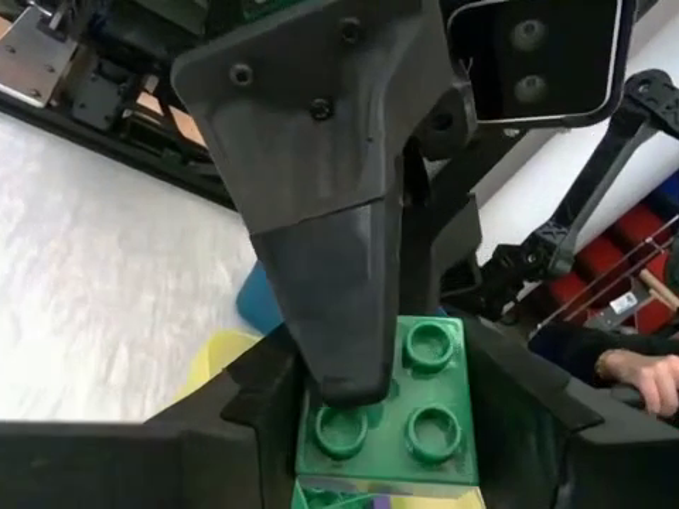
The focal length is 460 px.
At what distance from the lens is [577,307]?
3.047m

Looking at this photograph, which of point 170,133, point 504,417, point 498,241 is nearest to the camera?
point 504,417

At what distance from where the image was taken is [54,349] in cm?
24.6

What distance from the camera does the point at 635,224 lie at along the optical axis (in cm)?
284.9

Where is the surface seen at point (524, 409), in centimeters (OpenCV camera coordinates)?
(2.7, 2.3, 6.7)

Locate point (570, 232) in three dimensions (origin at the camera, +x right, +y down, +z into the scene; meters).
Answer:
(0.332, -0.032, 0.665)

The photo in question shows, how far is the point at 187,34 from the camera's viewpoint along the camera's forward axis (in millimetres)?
355

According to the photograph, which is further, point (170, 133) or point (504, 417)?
point (170, 133)

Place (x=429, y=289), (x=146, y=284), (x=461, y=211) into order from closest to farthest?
(x=429, y=289), (x=461, y=211), (x=146, y=284)

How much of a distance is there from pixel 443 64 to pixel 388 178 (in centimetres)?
3.5

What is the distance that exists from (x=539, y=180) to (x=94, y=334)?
2702 millimetres

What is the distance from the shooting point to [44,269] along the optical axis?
0.278 metres

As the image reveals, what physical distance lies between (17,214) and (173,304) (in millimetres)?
117

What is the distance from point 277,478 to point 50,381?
22.1 cm

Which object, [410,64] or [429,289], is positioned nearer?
[410,64]

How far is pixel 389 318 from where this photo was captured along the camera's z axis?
0.273 feet

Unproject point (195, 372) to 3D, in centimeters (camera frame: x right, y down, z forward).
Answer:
(-7.2, 5.9, 22.5)

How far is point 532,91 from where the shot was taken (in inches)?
5.71

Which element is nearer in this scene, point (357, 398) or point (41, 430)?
point (41, 430)

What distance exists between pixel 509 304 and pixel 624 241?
2630 millimetres

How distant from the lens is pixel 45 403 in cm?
22.3

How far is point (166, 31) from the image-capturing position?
350 millimetres

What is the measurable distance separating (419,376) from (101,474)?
6.3 centimetres
